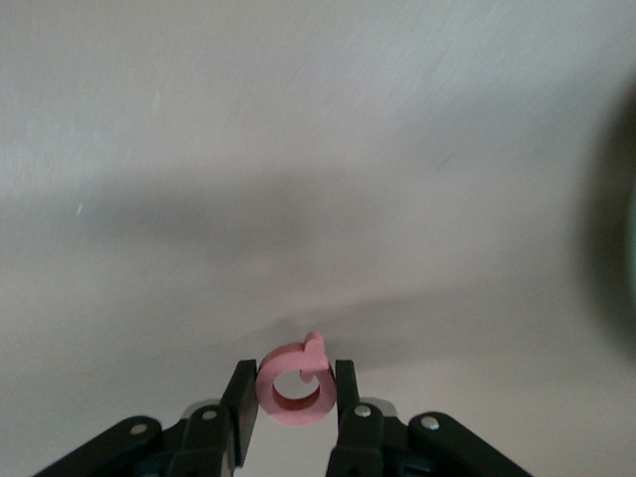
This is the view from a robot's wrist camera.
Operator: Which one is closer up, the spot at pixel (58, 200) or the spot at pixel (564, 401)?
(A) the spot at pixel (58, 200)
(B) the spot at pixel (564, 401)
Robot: A
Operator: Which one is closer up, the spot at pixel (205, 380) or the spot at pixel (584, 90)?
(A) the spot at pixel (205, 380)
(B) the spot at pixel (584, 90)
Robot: B
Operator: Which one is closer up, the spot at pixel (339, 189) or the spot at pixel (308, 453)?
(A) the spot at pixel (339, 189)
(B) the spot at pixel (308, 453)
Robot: A
